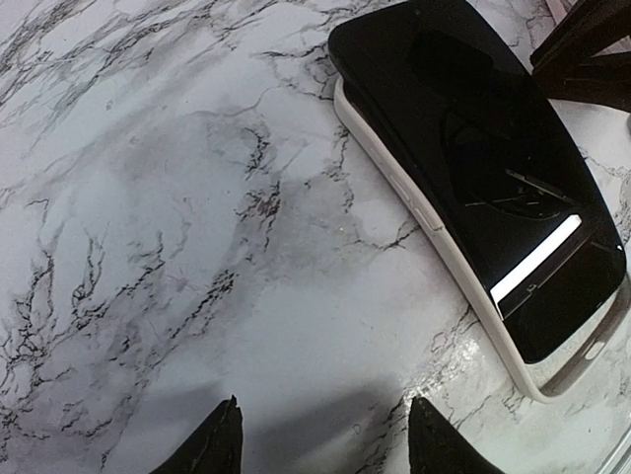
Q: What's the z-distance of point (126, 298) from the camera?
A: 10.6 cm
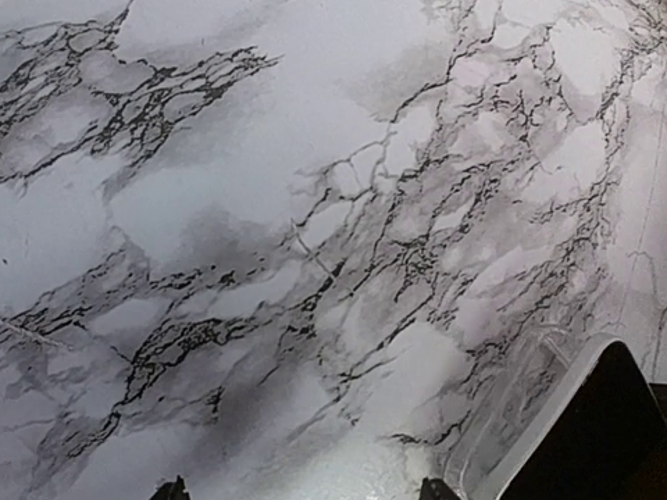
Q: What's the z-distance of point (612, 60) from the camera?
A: 22.2 cm
